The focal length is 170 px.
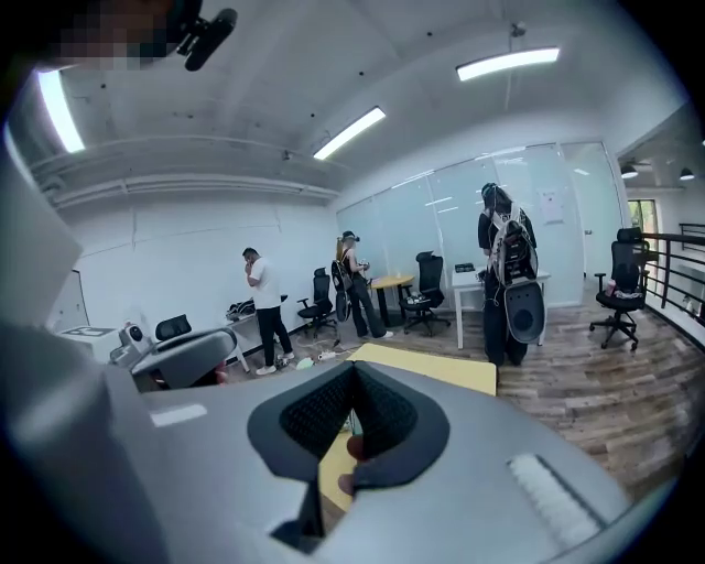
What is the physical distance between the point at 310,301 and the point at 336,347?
50.43 inches

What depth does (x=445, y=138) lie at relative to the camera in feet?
6.112

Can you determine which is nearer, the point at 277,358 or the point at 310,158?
the point at 277,358

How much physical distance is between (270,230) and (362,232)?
5.764ft

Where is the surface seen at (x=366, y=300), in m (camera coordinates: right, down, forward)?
(0.160, 0.291, 2.206)

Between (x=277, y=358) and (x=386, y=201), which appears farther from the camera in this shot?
(x=386, y=201)

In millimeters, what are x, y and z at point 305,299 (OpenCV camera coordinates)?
(-895, 377, 2958)

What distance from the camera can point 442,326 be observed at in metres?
2.110

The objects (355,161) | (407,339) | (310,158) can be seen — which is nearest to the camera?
(407,339)

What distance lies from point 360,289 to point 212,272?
86.00 inches

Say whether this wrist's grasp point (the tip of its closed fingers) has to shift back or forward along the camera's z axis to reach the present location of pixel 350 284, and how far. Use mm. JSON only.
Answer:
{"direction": "forward", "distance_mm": 2016}

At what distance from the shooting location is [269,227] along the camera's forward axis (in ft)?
8.848

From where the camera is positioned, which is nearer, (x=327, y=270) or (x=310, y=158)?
(x=310, y=158)

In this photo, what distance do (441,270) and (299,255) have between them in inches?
97.48

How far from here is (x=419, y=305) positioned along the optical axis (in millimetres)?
2025

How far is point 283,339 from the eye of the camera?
80.58 inches

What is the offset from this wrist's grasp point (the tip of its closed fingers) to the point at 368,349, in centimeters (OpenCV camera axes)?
(7.5, 29.2, 65.6)

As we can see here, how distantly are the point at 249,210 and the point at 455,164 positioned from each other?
11.008ft

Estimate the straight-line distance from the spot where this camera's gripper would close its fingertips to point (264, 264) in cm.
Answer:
207.1

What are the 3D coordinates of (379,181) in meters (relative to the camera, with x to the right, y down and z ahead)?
(0.458, -1.780, 2.752)

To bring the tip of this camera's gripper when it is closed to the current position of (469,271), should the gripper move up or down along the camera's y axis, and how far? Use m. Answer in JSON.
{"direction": "up", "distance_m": 0.142}

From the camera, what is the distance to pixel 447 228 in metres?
2.253

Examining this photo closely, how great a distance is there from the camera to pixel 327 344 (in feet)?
7.663

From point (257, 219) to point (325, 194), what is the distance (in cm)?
144.5

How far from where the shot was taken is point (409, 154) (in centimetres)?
229.2

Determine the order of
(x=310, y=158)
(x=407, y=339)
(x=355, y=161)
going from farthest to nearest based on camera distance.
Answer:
1. (x=355, y=161)
2. (x=310, y=158)
3. (x=407, y=339)

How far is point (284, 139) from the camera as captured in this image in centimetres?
233.4
